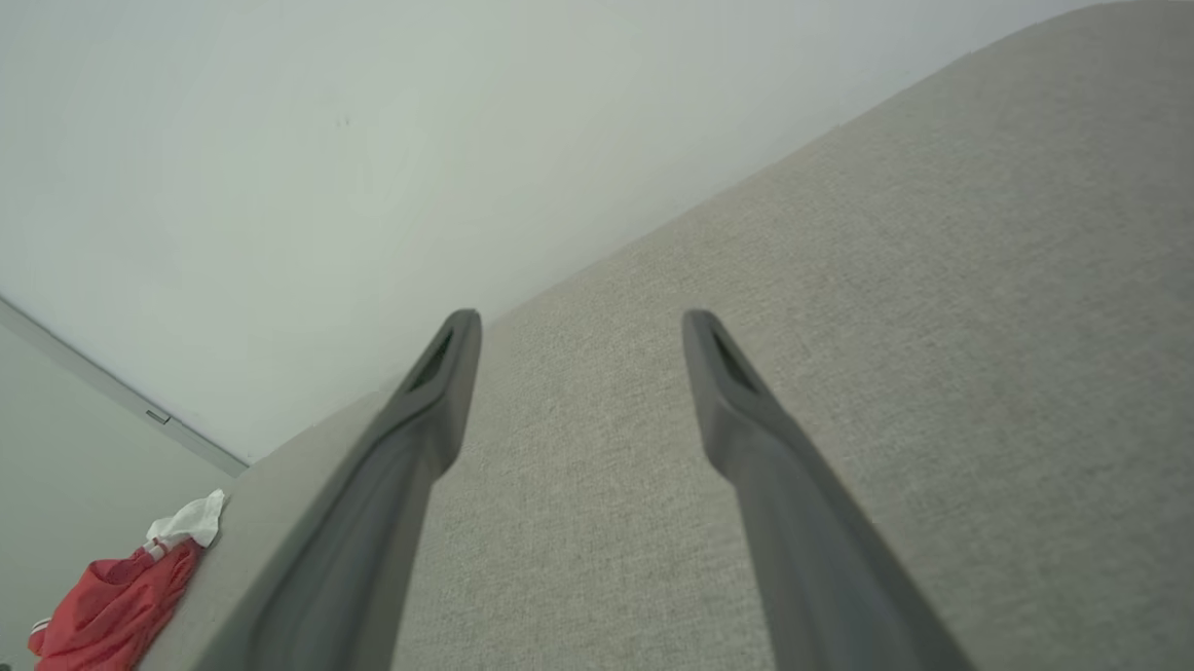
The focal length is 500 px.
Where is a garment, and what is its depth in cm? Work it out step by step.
Pixel: (120, 599)
Endpoints: (82, 576), (152, 637)
Size in pixels = sqrt((152 - 82)^2 + (637 - 576)^2) = 93 px
Physical size ≈ 8.3 cm
Depth = focal length * physical size / size in pixels = 500 * 8.3 / 93 = 44.6 cm
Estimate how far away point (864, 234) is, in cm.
28.9
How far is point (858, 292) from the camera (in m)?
0.260
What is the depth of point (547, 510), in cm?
27.4
